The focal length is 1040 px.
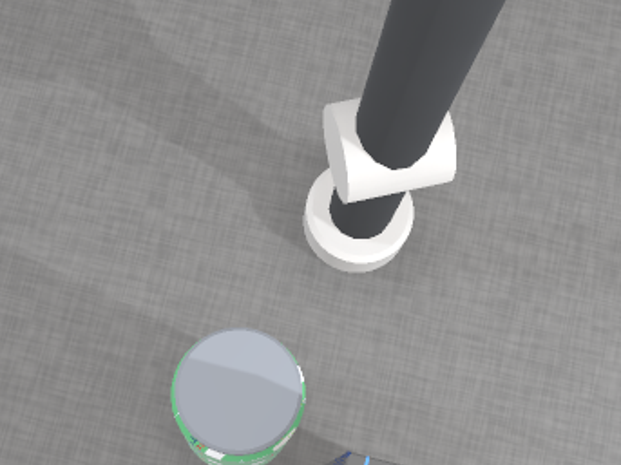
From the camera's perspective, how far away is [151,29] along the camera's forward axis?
2.476ft

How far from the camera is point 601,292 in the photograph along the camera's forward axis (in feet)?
2.385

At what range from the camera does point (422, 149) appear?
535mm

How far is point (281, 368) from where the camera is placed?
542 mm

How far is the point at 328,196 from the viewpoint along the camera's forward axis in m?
0.694
